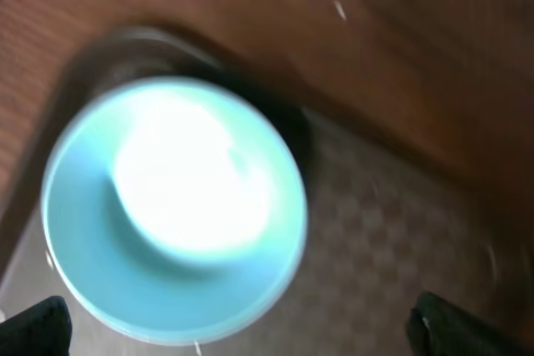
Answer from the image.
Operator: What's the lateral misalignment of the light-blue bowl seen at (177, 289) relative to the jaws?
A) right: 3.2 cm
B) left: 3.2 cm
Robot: B
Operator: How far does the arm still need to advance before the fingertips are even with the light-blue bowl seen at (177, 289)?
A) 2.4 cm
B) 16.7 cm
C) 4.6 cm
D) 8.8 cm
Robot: D
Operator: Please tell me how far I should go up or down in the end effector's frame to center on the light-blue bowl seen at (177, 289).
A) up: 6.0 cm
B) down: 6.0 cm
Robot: B
